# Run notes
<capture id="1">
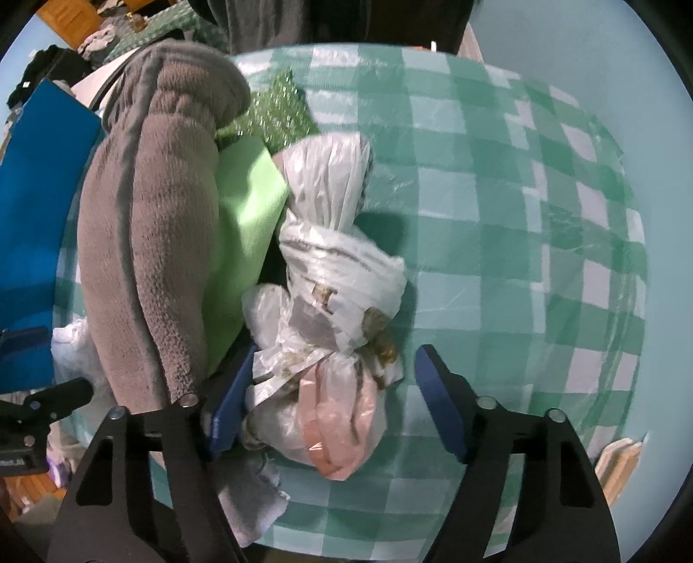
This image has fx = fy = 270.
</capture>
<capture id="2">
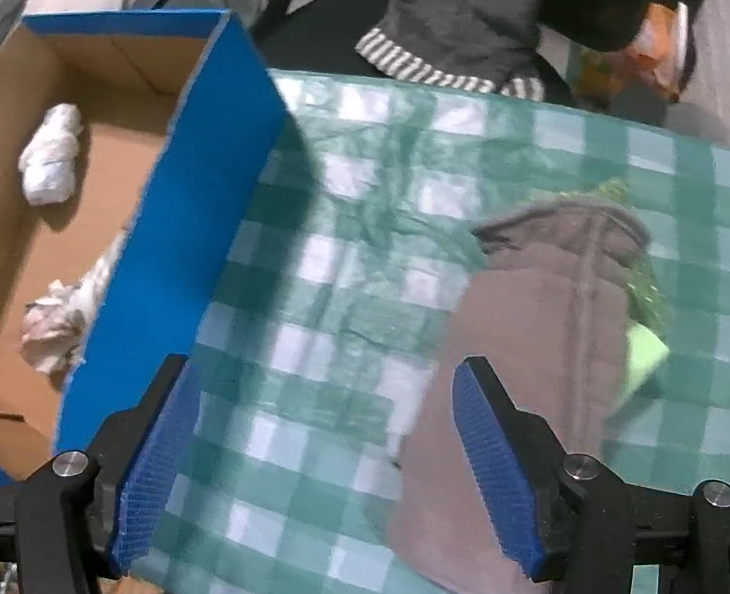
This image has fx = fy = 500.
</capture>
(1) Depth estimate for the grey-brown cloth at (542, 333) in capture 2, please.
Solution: 217 millimetres
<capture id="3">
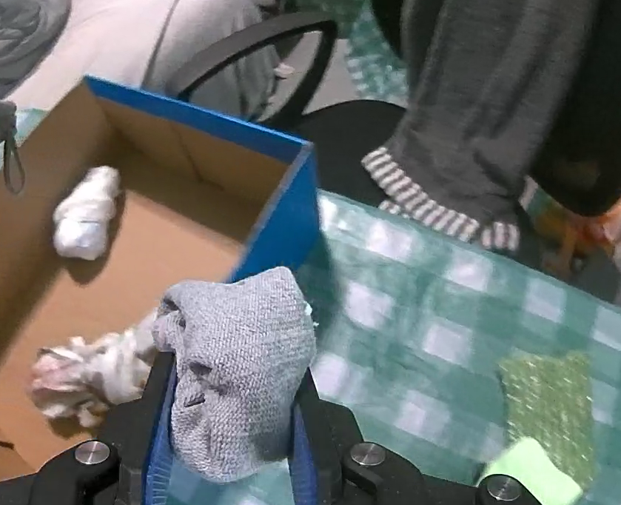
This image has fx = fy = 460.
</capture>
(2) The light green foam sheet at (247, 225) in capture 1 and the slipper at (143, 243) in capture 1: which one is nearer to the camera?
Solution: the slipper
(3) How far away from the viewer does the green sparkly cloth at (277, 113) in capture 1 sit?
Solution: 130 millimetres
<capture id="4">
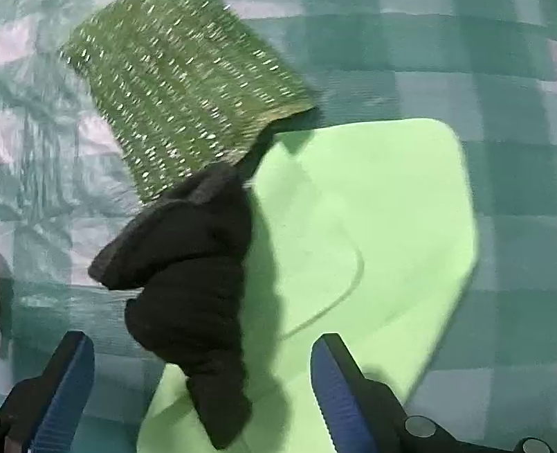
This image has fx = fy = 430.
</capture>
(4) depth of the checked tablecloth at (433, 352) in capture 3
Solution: 325 millimetres
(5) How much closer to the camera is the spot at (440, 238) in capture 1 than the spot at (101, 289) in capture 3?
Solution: 236 millimetres
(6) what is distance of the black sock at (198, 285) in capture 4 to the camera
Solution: 132 millimetres
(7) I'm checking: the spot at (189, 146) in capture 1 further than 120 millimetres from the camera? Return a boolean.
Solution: false
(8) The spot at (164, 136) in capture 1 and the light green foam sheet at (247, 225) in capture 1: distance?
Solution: 49 millimetres
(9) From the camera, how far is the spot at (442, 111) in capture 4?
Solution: 162 millimetres
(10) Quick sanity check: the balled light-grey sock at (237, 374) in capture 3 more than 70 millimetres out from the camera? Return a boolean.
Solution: true
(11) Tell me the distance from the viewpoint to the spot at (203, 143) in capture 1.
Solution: 83 millimetres
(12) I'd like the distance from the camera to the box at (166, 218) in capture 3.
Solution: 394 millimetres
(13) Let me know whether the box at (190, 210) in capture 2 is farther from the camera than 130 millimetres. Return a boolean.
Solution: true
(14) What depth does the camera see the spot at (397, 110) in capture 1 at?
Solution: 141 millimetres
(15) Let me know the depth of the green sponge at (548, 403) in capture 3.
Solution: 286 millimetres
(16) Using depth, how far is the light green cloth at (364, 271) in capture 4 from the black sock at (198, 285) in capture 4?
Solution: 63 millimetres
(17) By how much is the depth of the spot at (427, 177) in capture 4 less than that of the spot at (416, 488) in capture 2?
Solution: 90 millimetres
